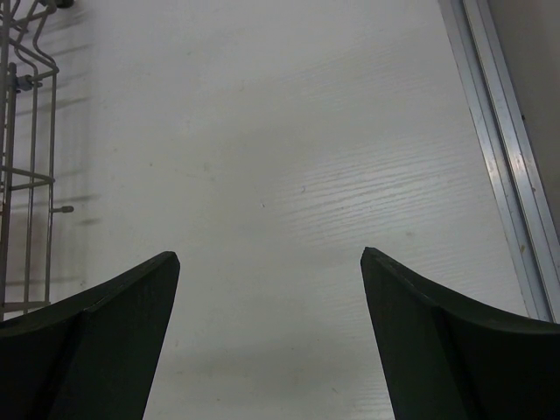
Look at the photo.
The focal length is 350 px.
> lateral delta fingertips to the metal strip @ column 529, row 231
No need to be exact.
Something like 8 inches to the right.
> how far do the fingers have to go forward to get to the metal strip @ column 529, row 231
No need to be exact.
Approximately 3 inches.
